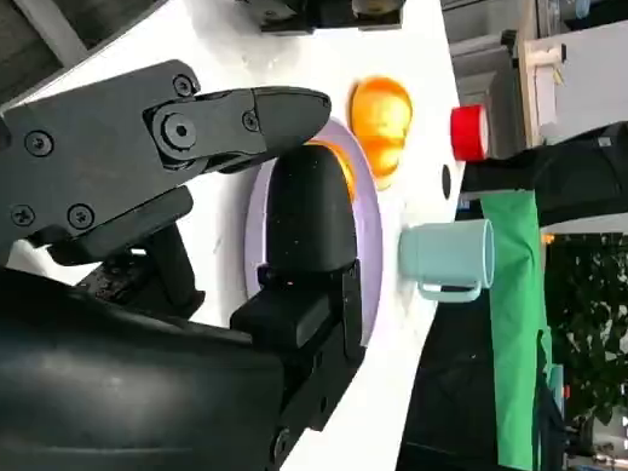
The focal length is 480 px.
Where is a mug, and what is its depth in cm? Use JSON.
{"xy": [447, 258], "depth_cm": 52.1}
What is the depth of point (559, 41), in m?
1.690
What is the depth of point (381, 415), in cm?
49.5
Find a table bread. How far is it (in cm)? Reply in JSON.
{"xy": [380, 111], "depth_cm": 42.2}
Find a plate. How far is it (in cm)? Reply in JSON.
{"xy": [373, 289], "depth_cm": 40.7}
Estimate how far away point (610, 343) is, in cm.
386.8
